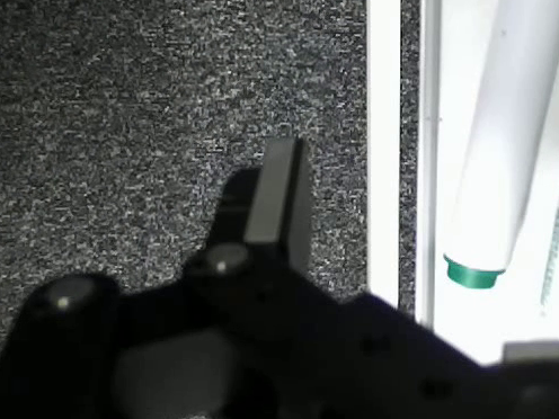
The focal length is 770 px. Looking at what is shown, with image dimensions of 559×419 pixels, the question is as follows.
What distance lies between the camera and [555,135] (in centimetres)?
19.4

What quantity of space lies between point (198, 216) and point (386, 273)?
0.225 meters

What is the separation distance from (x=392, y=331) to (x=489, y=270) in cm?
11.0

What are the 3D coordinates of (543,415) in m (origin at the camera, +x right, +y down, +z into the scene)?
(0.027, 0.021, 0.077)

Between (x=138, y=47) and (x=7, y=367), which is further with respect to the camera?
(x=138, y=47)

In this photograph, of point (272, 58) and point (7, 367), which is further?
point (272, 58)

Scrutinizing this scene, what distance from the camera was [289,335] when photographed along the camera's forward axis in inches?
3.97

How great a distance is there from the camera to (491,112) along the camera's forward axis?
0.184 m

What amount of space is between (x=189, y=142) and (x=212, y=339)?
2.466ft

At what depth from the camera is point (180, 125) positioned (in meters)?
0.849

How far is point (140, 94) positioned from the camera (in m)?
0.837

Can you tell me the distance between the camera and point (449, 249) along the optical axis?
0.202 metres

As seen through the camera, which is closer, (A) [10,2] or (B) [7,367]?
(B) [7,367]

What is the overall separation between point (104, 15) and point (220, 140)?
0.171 m

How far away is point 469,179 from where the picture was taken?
19.3 cm

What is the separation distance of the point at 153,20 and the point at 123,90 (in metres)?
0.079

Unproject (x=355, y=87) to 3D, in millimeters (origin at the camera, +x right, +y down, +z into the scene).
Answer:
(85, -135, 847)

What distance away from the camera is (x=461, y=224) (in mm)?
197

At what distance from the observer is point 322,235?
89.6cm

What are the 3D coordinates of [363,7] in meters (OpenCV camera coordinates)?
(0.091, -0.219, 0.821)

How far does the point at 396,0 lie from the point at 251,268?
738mm
